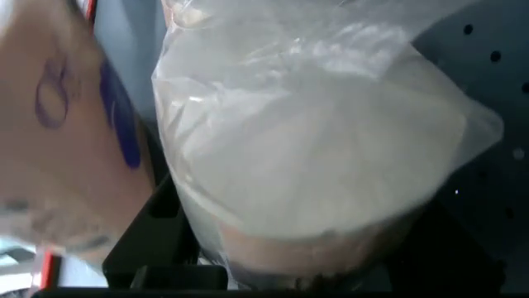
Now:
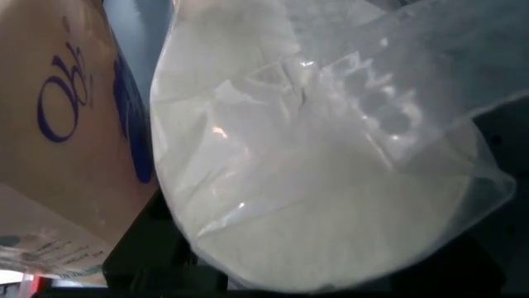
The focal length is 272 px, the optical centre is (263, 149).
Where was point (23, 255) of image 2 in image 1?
[31, 223]
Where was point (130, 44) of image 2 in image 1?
[118, 53]
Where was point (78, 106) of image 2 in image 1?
[67, 100]
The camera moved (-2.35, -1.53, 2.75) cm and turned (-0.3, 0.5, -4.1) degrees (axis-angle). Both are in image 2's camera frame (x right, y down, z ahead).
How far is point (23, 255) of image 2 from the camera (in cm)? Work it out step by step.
Match in image 1: (31, 223)
Lens distortion: small
Without the rotation = (31, 223) rotated by (0.3, -0.5, 4.1) degrees = (22, 205)
Shift in y = 205 - 255 = -50 px
Pixels from centre = 205 - 149 = 56 px
Depth = (focal length × move down - pixels from centre × move ahead) / shift = (272 × (-1.53) - 56 × 2.75) / (-50) = (-416.16 - 154) / (-50) = -570.16 / (-50) = 11.4 cm
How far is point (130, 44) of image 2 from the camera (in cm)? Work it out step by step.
Match in image 1: (118, 53)
Lens distortion: small
Without the rotation = (118, 53) rotated by (0.3, -0.5, 4.1) degrees = (122, 41)
Shift in x = 122 - 130 = -8 px, too small to triangulate
Estimated depth ≈ 32.0 cm
